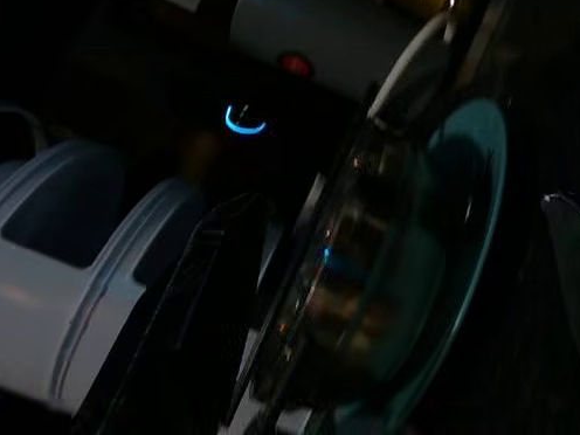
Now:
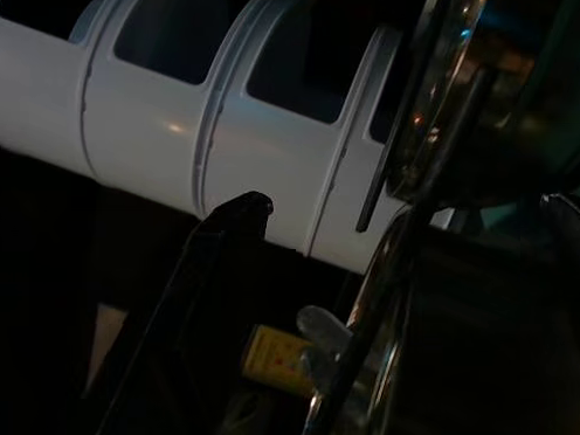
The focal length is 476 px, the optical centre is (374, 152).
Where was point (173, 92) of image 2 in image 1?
[56, 275]
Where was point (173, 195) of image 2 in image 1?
[29, 381]
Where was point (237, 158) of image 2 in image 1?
[111, 343]
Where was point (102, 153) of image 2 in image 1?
out of view
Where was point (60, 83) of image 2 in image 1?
out of view
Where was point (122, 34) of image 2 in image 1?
[14, 216]
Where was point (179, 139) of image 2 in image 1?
[51, 322]
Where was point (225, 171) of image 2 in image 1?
[94, 356]
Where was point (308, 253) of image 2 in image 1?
out of view
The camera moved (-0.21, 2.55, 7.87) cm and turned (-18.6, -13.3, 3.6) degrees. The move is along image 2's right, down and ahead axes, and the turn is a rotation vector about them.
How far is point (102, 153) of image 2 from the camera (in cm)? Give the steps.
Same point in image 1: out of view, so can't triangulate
Estimated depth ≈ 40.2 cm
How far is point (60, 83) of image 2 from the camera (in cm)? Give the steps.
Same point in image 1: out of view, so can't triangulate
Estimated depth ≈ 38.4 cm
